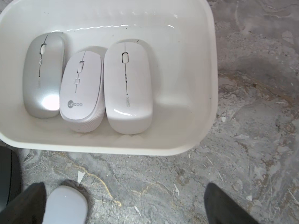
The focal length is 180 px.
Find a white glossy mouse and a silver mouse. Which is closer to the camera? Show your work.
White glossy mouse: at (128, 87), depth ~ 21.5 cm
Silver mouse: at (43, 74), depth ~ 24.4 cm
Comparison: 21.5 < 24.4
Closer to the camera: white glossy mouse
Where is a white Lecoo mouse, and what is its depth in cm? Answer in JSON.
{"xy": [81, 91], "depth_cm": 22.1}
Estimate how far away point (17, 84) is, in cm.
23.7
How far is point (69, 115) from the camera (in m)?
0.221
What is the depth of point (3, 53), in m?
0.221
